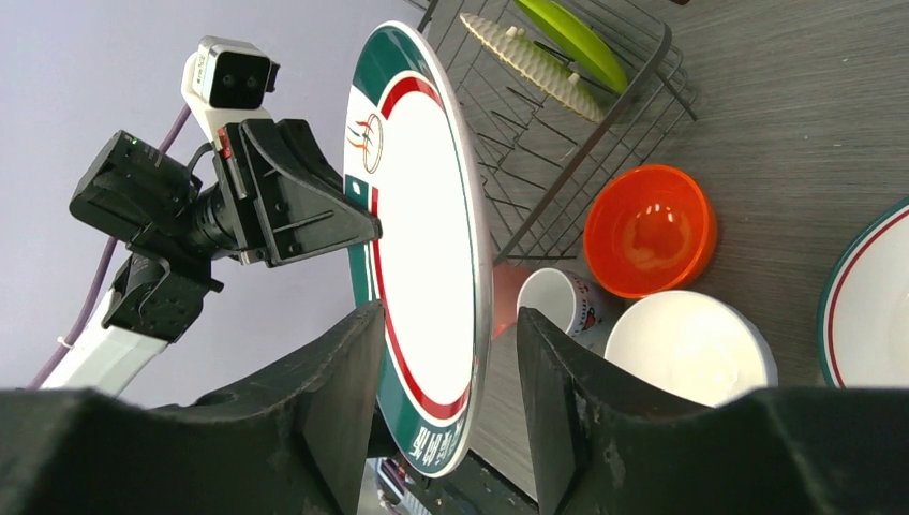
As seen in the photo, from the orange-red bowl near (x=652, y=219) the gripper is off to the left.
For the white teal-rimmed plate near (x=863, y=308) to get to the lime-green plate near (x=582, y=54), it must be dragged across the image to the left.
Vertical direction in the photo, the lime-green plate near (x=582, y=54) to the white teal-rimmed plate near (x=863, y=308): down.
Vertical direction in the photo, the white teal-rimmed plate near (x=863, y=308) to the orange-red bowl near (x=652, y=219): up.
